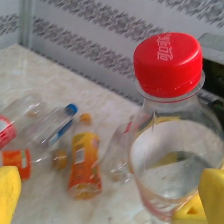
(1) Please tell me how far I should go up or down in the gripper frame to center on the red cap near (168, 62).
Solution: 4.8 cm up
(2) how far is the hand from the orange bottle near (84, 158) at the finger tips
Solution: about 33.2 cm
(3) Looking down from my wrist, is the red cap near (168, 62) off to my left? Reply YES or NO.
Solution: NO
(4) how far in front of the tool tip is the red cap near (168, 62), along the approach
Solution: about 1.7 cm
